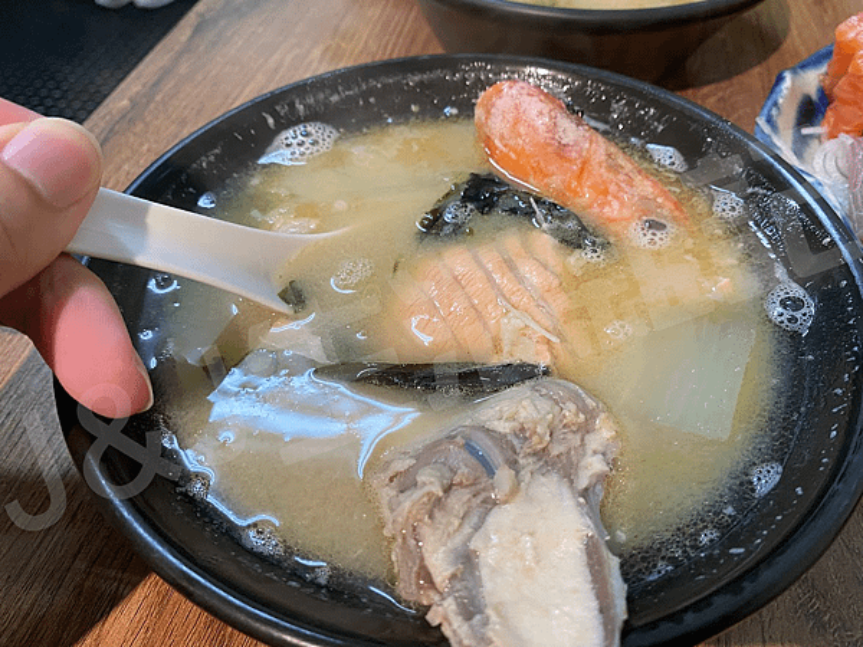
Operator: camera to the white plastic spoon distance pls
Give it in millimeters.
Robot: 268
Operator: Judging from the image, how far is the white plastic spoon at [190, 246] from the spot at pixel [298, 309]? Give it in millimeters.
Robot: 37
Operator: How much more depth does the spot at pixel [298, 309] have than the spot at pixel [38, 322]? Give it in millimeters.
Robot: 50
Operator: Find the depth of the spot at pixel [115, 467]. Give it in millimeters.
Robot: 245
Operator: At what distance from the camera does the spot at pixel [235, 350] appear? Give it in millimeters.
Robot: 281
Operator: What's the 3D distance the spot at pixel [235, 350] to the spot at pixel [115, 467]? Give it in millimeters.
Robot: 50
